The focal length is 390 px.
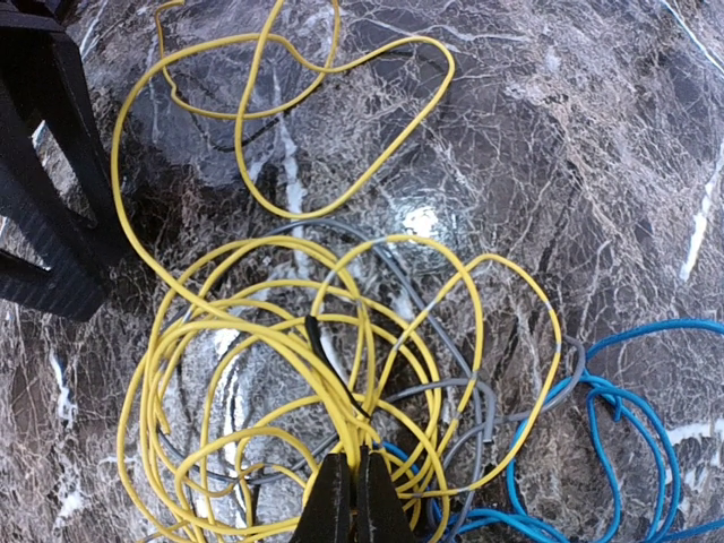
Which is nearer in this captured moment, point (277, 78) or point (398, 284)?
point (398, 284)

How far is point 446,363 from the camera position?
10.7 centimetres

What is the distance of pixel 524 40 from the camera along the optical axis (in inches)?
5.27

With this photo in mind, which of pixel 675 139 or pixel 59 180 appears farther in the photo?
pixel 59 180

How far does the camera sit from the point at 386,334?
0.361ft

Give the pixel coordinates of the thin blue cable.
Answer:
(601, 393)

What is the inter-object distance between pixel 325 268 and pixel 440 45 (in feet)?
0.335

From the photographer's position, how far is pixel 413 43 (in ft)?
0.456

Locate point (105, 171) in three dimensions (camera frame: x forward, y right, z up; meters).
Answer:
(0.103, -0.078, 0.032)

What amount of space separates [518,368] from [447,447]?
0.031 meters

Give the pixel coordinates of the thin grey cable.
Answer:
(483, 398)

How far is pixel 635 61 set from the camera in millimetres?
125

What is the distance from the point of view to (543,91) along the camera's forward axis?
12.6 centimetres

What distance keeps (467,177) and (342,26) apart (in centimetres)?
9.1

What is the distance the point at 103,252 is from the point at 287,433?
84 millimetres

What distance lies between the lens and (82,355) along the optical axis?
123 mm

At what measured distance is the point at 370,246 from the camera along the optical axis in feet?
0.388

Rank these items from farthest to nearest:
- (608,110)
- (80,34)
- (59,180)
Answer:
(80,34) > (59,180) > (608,110)

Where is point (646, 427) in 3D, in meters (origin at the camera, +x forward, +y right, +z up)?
(0.092, 0.094, -0.049)
